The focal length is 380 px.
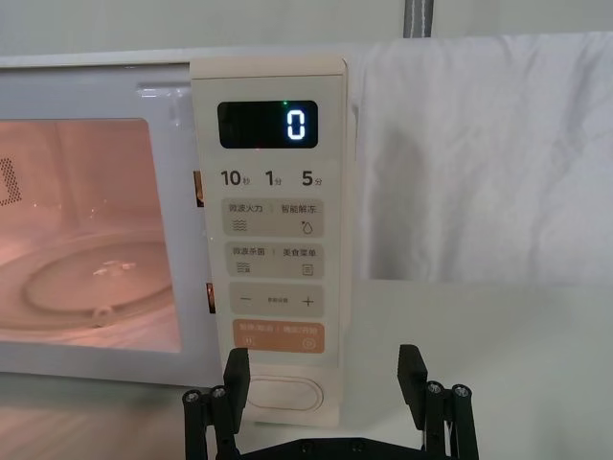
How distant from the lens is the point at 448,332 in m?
0.394

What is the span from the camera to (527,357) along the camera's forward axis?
0.355 metres

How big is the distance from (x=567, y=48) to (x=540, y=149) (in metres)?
0.123

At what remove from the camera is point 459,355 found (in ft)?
1.182

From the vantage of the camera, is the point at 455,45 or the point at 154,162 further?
the point at 455,45

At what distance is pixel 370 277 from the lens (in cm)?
61.5

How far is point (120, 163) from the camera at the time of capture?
1.739 feet

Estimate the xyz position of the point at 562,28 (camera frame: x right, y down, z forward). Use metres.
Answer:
(0.453, -0.359, 0.659)

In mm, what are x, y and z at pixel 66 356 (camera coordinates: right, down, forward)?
(-174, 90, 271)

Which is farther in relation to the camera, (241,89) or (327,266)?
(327,266)

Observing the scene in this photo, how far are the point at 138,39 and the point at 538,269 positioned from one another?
81.2 cm

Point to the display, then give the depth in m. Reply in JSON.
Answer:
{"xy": [297, 124], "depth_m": 0.195}

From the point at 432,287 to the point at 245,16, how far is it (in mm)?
577

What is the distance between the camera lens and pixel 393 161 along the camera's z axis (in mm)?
547

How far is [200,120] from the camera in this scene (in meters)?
0.200

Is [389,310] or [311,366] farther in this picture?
[389,310]

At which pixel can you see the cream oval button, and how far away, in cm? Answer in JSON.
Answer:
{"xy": [287, 392], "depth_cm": 25.7}

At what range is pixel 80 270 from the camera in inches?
17.59

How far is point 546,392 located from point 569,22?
2.160ft
